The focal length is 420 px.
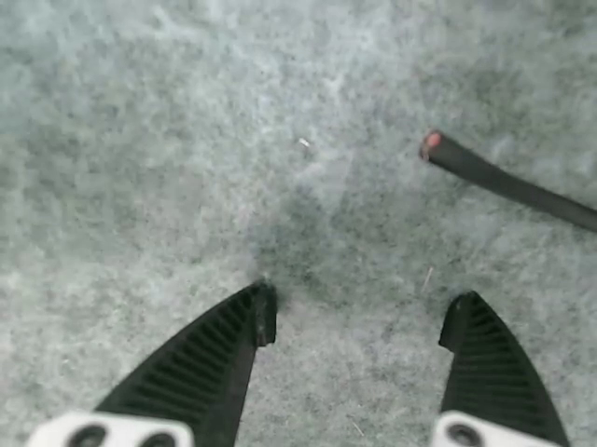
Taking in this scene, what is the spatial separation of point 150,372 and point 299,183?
5.5 centimetres

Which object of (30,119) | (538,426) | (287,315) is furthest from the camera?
(287,315)

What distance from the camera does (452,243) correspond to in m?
0.12

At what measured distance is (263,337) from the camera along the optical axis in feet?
0.35

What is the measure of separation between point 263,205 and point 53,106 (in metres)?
0.06

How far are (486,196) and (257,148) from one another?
6.1 centimetres

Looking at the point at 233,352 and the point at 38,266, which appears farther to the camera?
the point at 38,266

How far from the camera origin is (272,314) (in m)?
0.12

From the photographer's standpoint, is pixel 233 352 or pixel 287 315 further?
pixel 287 315

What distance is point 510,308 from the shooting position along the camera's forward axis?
0.12 metres

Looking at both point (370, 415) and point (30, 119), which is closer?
point (30, 119)

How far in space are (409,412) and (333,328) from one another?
4.0 centimetres

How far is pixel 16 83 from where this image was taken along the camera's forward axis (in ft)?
0.32

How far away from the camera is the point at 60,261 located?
113mm

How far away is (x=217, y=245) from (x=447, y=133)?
2.59 inches

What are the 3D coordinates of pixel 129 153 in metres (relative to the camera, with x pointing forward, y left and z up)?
(0.104, 0.044, 0.017)

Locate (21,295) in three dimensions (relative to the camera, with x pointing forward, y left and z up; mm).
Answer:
(117, 79, -20)

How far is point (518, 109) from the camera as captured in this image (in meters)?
0.10

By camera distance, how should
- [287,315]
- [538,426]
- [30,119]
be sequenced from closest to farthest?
[538,426] < [30,119] < [287,315]

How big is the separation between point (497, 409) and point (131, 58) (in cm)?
10.8

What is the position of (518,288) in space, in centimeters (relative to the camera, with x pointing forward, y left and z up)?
(12.0, -6.0, -1.8)

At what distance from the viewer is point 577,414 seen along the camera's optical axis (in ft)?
0.45

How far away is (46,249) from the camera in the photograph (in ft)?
0.37
